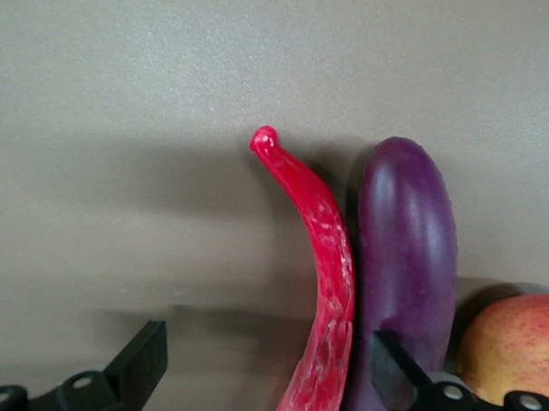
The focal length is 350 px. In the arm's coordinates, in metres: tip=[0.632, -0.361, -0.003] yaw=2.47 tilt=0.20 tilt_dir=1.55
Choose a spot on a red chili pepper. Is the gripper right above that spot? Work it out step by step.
Red chili pepper: pixel (317, 384)
Where the gripper would land: (270, 324)
Gap right in the picture ≈ 0.018 m
Gap up in the picture ≈ -0.013 m
Picture right, in the arm's axes = (cos(yaw), sin(yaw)) = (cos(2.47), sin(2.47)) = (-0.783, 0.622)
Picture up, in the arm's axes = (-sin(yaw), cos(yaw)) = (-0.622, -0.783)
Move = gap right × picture right + gap up × picture up = 0.018 × (-0.783, 0.622) + (-0.013) × (-0.622, -0.783) = (-0.006, 0.021) m
New position = tip + move = (0.632, -0.361) + (-0.006, 0.021) = (0.626, -0.340) m
Length of the move = √((-0.006)² + 0.021²) = 0.022 m
Lined up (within 0.02 m)? 0.022 ≥ 0.02, so no
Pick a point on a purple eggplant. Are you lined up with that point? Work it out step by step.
Purple eggplant: pixel (408, 239)
Where the gripper would land: (270, 324)
Gap right in the picture ≈ 0.053 m
Gap up in the picture ≈ 0.051 m
Picture right, in the arm's axes = (cos(yaw), sin(yaw)) = (cos(2.47), sin(2.47)) = (-0.783, 0.622)
Picture up, in the arm's axes = (-sin(yaw), cos(yaw)) = (-0.622, -0.783)
Move = gap right × picture right + gap up × picture up = 0.053 × (-0.783, 0.622) + 0.051 × (-0.622, -0.783) = (-0.073, -0.007) m
New position = tip + move = (0.632, -0.361) + (-0.073, -0.007) = (0.559, -0.368) m
Length of the move = √((-0.073)² + (-0.007)²) = 0.073 m
Lined up (within 0.02 m)? 0.073 ≥ 0.02, so no
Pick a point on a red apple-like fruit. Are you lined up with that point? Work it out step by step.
Red apple-like fruit: pixel (520, 345)
Where the gripper would land: (270, 324)
Gap right in the picture ≈ 0.100 m
Gap up in the picture ≈ 0.004 m
Picture right, in the arm's axes = (cos(yaw), sin(yaw)) = (cos(2.47), sin(2.47)) = (-0.783, 0.622)
Picture up, in the arm's axes = (-sin(yaw), cos(yaw)) = (-0.622, -0.783)
Move = gap right × picture right + gap up × picture up = 0.100 × (-0.783, 0.622) + 0.004 × (-0.622, -0.783) = (-0.081, 0.059) m
New position = tip + move = (0.632, -0.361) + (-0.081, 0.059) = (0.551, -0.302) m
Length of the move = √((-0.081)² + 0.059²) = 0.100 m
Lined up (within 0.02 m)? 0.100 ≥ 0.02, so no
